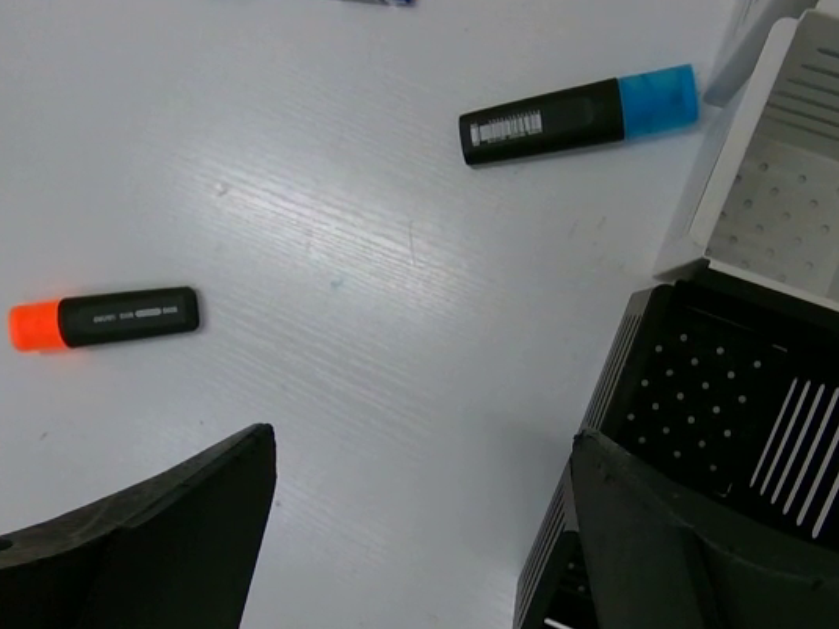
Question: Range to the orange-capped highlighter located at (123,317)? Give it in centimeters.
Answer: 32.0 cm

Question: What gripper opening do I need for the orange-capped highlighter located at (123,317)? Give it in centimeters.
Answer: 2.5 cm

